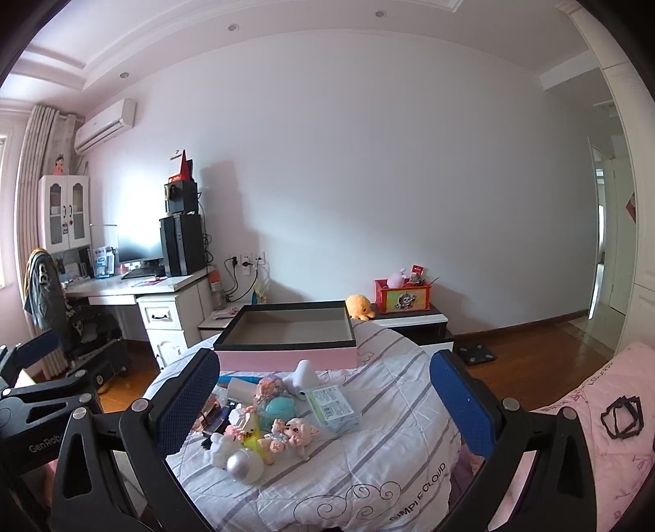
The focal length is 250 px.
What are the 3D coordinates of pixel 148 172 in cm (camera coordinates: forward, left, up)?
(152.0, 138.3, 85.8)

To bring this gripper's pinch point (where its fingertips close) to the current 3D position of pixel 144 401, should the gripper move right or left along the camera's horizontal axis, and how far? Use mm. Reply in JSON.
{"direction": "left", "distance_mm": 63}

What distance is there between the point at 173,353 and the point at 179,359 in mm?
963

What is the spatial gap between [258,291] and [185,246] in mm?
532

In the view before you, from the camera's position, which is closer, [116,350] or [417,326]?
[116,350]

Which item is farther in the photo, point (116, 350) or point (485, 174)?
point (485, 174)

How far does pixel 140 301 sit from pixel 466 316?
2237 mm

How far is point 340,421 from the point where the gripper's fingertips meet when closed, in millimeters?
226

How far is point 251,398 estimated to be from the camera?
0.360 metres

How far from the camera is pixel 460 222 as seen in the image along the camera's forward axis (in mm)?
1576

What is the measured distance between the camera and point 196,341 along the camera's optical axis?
1339 mm

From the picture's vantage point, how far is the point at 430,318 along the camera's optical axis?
1.374 m

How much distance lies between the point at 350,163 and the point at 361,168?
7.8 centimetres

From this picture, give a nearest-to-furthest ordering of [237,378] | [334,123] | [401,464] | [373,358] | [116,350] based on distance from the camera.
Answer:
[116,350]
[401,464]
[237,378]
[373,358]
[334,123]

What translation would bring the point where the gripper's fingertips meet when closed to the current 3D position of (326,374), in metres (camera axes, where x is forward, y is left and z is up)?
(0.316, -0.006, -0.138)

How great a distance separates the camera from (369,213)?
1582 mm

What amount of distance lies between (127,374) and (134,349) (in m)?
0.458

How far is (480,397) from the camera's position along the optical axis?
0.069 meters

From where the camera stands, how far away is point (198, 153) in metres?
1.499

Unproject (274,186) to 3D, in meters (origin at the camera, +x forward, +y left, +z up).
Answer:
(1.552, 0.310, 0.611)

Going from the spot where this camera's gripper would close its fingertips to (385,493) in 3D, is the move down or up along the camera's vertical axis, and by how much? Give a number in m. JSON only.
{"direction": "down", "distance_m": 0.203}

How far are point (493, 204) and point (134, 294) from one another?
8.205 feet

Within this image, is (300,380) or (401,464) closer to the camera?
(401,464)

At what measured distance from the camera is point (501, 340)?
169.5cm

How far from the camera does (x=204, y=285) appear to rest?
1.485m

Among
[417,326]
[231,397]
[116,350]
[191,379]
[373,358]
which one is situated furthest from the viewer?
[417,326]

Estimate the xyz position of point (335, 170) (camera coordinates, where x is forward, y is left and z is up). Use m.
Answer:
(1.526, -0.087, 0.714)
